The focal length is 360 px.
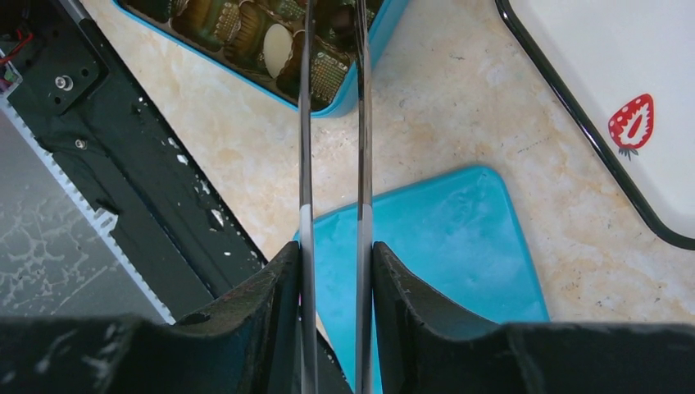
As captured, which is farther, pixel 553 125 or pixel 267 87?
pixel 553 125

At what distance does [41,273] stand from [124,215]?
0.13 metres

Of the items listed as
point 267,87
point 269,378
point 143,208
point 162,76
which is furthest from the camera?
point 143,208

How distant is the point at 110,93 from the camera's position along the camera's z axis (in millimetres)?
317

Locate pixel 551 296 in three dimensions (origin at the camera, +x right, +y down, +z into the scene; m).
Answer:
(0.170, 0.081, 0.292)

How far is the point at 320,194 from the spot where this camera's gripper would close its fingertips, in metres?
0.16

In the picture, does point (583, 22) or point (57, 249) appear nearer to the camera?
point (583, 22)

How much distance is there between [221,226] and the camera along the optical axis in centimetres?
32.8

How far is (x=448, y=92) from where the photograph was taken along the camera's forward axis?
27.1 cm

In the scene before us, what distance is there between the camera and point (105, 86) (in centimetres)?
31.6

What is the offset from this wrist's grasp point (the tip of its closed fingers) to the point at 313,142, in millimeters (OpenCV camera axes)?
(-25, -68, 148)

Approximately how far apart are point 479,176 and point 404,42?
0.386ft

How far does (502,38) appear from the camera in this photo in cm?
25.6

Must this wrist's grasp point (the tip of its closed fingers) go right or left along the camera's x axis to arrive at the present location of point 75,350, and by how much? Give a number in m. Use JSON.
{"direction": "left", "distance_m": 0.021}

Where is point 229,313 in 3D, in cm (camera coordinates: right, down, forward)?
(-2.6, 2.4, 7.6)

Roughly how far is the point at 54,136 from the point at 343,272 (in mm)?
301

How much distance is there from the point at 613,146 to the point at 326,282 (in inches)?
9.79

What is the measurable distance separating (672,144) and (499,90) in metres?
0.13

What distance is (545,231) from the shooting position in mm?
281

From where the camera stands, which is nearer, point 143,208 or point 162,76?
point 162,76

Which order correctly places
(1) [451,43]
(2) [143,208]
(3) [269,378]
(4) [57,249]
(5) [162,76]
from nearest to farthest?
(3) [269,378] < (1) [451,43] < (5) [162,76] < (2) [143,208] < (4) [57,249]

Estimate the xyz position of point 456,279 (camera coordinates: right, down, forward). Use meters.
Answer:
(0.091, 0.067, 0.296)

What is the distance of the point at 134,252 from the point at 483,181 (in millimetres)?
329

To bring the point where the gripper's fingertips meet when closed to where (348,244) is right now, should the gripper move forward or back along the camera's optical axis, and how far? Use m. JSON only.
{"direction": "forward", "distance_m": 0.156}

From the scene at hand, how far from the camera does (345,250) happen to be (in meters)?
0.31

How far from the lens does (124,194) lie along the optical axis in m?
0.33

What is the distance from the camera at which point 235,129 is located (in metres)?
0.31
